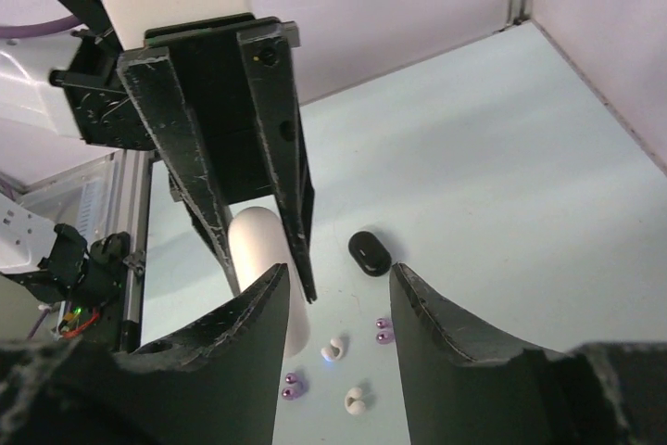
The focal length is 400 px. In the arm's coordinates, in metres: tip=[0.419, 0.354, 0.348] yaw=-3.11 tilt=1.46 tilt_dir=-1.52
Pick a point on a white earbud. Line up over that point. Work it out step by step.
White earbud: pixel (331, 351)
Where the gripper would land: (414, 404)
Error right in the picture ≈ -0.089 m
Error up in the picture ≈ 0.060 m
Picture right, in the arm's axes = (cos(yaw), sin(yaw)) = (cos(-3.11), sin(-3.11)) = (-1.000, -0.032)
Picture up, in the arm's axes = (-sin(yaw), cos(yaw)) = (0.032, -1.000)
Move = error right * picture right + error up * picture up = -0.089 * (-1.000, -0.032) + 0.060 * (0.032, -1.000) = (0.091, -0.057) m
New position = tip + move = (0.419, 0.354) + (0.091, -0.057) = (0.510, 0.297) m
Length of the move = sqrt(0.091^2 + (-0.057)^2) = 0.107 m
Lined up before moving (within 0.02 m)? 0.107 >= 0.02, so no
